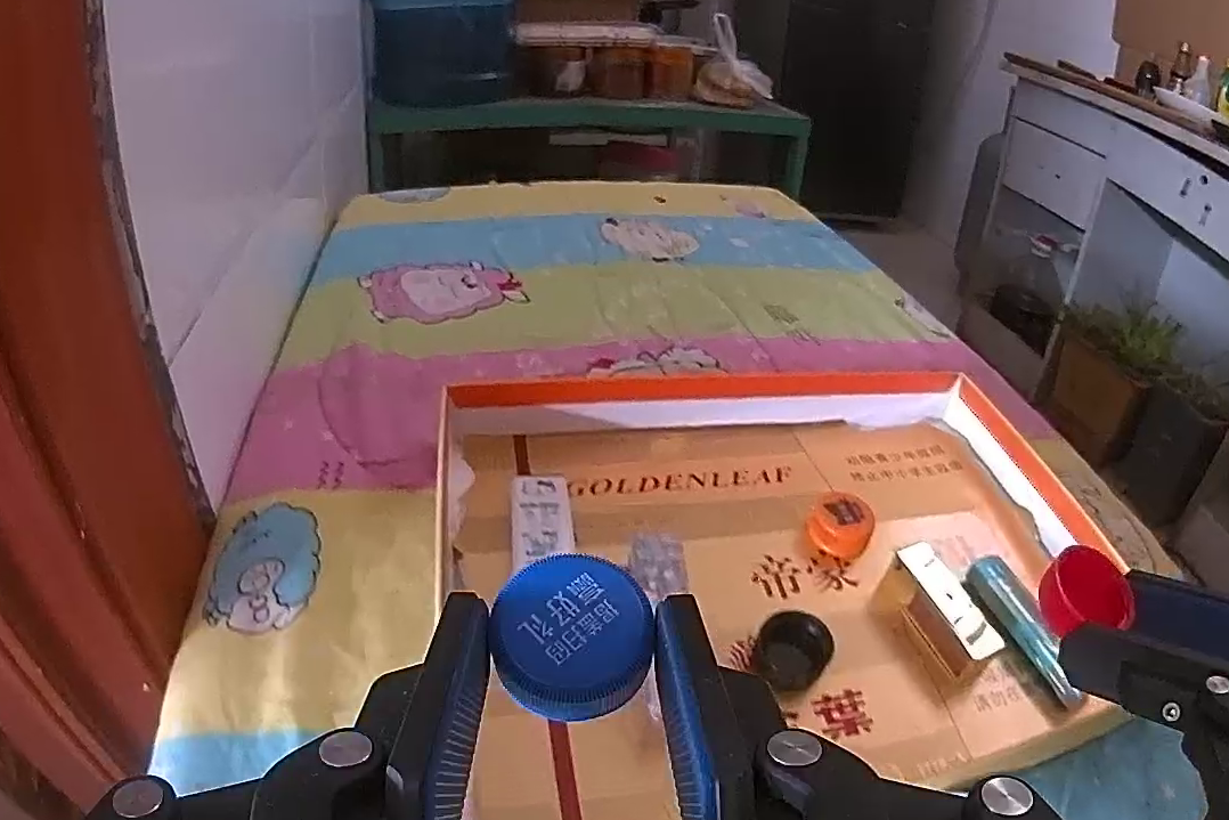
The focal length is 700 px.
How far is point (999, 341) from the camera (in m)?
1.513
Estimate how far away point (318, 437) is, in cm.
35.5
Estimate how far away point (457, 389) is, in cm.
33.9
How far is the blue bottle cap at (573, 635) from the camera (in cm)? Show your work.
Real size ~ 3.1 cm
Endpoints: (573, 553), (573, 723)
Size in the image = 723 - 553 = 170 px
Distance = focal length * real size / size in the image = 700 * 3.1 / 170 = 12.8 cm
